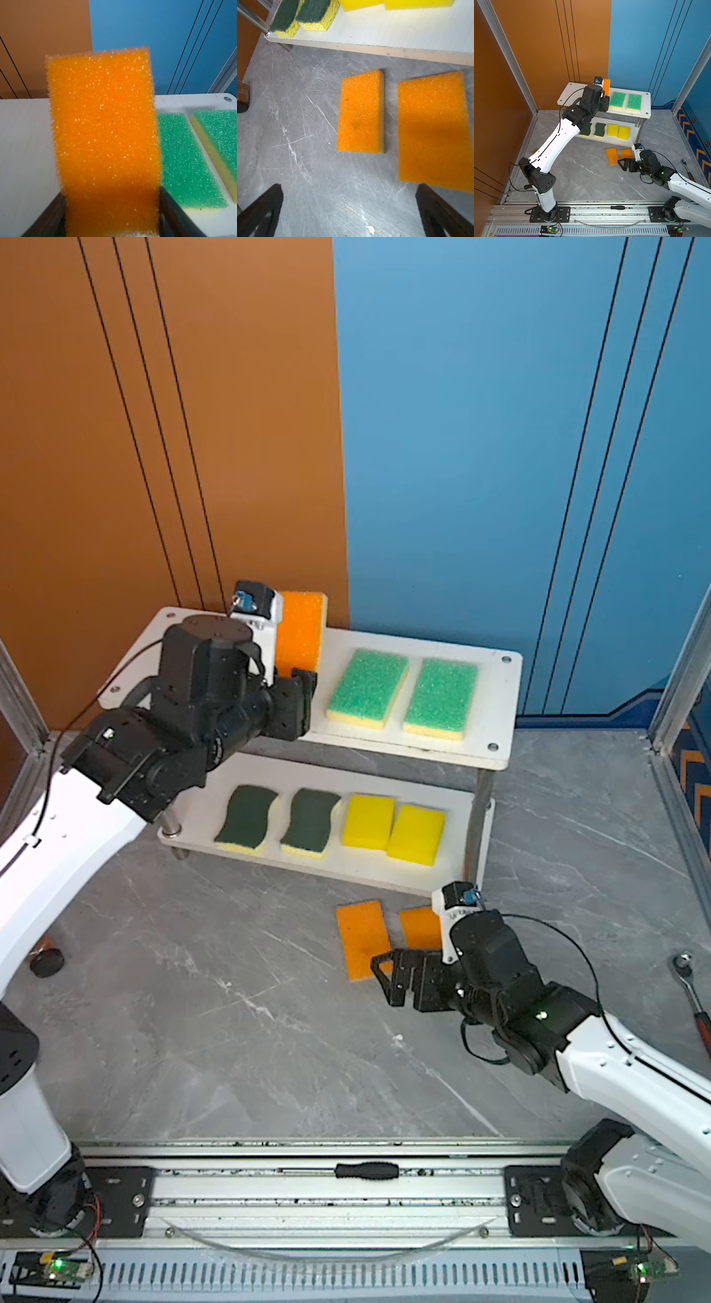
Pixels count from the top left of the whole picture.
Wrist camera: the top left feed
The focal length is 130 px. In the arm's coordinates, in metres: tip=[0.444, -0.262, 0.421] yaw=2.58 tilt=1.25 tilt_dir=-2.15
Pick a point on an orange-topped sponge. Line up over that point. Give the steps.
Orange-topped sponge: at (103, 123)
Where the gripper would land: (112, 193)
Offset right in the image ≈ -0.007 m
Offset up in the image ≈ 0.025 m
Image right, in the arm's axes = (cos(yaw), sin(yaw)) = (cos(2.58), sin(2.58)) = (-0.846, 0.533)
Image up, in the arm's axes = (-sin(yaw), cos(yaw)) = (-0.533, -0.846)
Move = offset right × image right + offset up × image up = -0.007 × (-0.846, 0.533) + 0.025 × (-0.533, -0.846) = (-0.007, -0.025) m
Target = tip + move = (0.444, -0.262) + (-0.007, -0.025) = (0.437, -0.287) m
Distance to move = √((-0.007)² + (-0.025)²) = 0.026 m
Lined up to begin with (within 0.02 m)? 0.026 ≥ 0.02, so no
